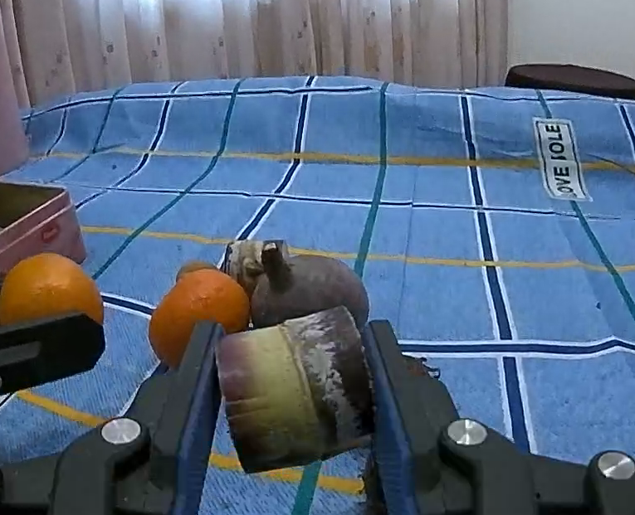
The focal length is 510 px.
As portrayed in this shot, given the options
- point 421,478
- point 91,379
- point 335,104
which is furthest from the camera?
point 335,104

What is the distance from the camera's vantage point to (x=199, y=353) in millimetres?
105

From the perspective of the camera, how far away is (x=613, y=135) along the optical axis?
0.385m

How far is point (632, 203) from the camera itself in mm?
347

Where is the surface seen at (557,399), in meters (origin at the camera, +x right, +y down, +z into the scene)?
(0.097, 0.059, 0.185)

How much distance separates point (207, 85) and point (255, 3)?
102.2 cm

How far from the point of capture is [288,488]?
16.4cm

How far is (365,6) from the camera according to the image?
1.635 metres

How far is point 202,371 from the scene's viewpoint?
10.0 cm

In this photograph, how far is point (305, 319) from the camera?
11.2 centimetres

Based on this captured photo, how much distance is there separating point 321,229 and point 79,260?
0.528 ft

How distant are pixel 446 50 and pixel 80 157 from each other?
1.874 meters

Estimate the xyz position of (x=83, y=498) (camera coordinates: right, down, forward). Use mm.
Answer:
(-33, 36, 63)

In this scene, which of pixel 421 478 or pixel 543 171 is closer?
pixel 421 478

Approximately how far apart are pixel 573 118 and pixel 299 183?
25.0 centimetres

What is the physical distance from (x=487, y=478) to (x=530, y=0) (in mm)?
2667

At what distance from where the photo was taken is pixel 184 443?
79 millimetres

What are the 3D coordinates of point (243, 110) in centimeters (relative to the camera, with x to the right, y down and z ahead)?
(-7.3, -14.4, 48.5)

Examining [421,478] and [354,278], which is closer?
[421,478]

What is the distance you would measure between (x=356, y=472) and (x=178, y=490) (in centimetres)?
11.0

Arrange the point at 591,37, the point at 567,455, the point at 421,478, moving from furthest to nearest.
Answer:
1. the point at 591,37
2. the point at 567,455
3. the point at 421,478

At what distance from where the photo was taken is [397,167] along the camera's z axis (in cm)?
42.1

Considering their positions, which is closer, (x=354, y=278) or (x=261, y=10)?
(x=354, y=278)
